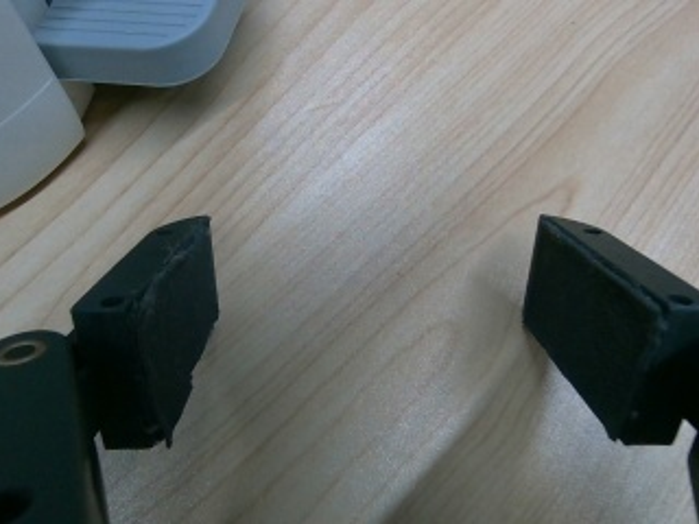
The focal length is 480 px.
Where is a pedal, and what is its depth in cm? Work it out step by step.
Pixel: (134, 38)
Edges: (38, 43), (226, 43)
Size in pixels = 226 − 38 = 188 px
Physical size ≈ 3.9 cm
Distance from the camera = focal length × physical size ÷ size in pixels = 480 × 3.9 ÷ 188 = 10.0 cm
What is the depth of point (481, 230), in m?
0.115
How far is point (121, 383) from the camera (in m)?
0.068
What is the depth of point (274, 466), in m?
0.092
